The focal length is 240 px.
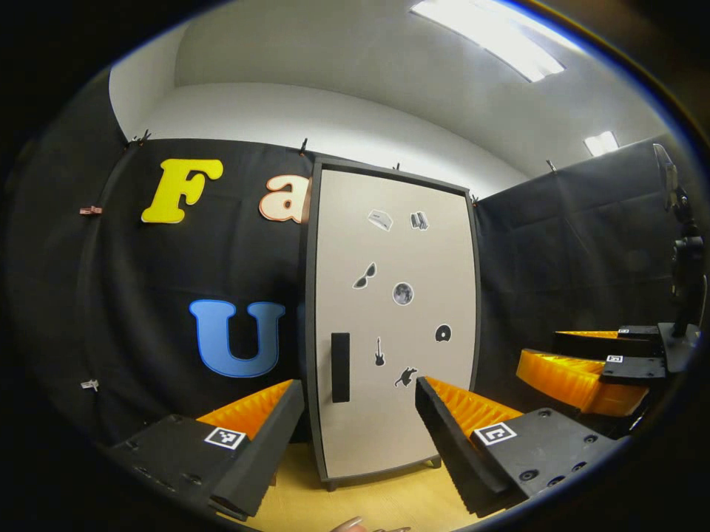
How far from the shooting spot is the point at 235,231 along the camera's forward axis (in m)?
0.76

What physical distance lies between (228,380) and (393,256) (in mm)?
718

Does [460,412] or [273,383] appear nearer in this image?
[460,412]

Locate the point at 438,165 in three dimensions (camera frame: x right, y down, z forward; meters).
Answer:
(0.595, -0.814, 1.482)

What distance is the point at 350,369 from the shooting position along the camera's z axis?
1.244 ft

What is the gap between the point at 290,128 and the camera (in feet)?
3.39

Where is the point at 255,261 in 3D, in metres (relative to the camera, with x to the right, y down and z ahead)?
(-0.348, -0.020, 0.778)

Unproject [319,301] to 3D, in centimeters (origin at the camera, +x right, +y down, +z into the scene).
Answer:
(-5.9, 6.7, 39.1)

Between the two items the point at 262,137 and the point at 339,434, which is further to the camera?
the point at 262,137

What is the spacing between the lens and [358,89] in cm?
145.7

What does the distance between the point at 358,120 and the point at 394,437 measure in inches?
70.09

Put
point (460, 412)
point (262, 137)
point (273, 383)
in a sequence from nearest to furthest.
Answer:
point (460, 412) < point (273, 383) < point (262, 137)

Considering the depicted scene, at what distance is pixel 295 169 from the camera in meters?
0.93

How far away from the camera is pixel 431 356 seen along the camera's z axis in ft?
1.37

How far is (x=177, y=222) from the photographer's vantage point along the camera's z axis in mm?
653

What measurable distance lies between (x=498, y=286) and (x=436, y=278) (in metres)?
0.81

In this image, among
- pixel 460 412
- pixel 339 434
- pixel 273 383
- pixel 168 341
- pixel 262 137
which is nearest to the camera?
pixel 460 412

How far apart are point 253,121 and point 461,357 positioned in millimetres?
1404

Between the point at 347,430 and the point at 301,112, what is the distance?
161.9 centimetres

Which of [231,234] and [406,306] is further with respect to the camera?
[231,234]

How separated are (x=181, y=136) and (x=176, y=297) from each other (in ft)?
2.74

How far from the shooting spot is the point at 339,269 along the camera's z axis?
0.41 metres

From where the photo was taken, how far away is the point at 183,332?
605mm
